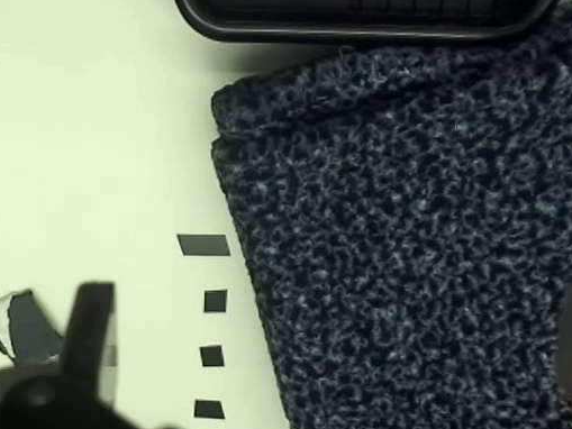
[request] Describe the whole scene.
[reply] A dark blue-grey, nubby fabric covers much of a pale surface, with a black tray partly visible at the top. Four small dark four-sided pieces form a rough column to the left of the fabric. Blurry dark parts, likely of the gripper, show at the lower left.
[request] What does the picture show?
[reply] A dark, textured folded fabric lies on a pale surface beside a black tray and a few small dark pieces.
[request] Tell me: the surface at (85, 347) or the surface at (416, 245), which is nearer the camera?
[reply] The surface at (85, 347)
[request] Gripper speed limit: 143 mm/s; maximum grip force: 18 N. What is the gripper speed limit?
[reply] The gripper speed limit is 143 mm/s.
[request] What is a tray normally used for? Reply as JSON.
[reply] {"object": "tray", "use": "holding or carrying items"}
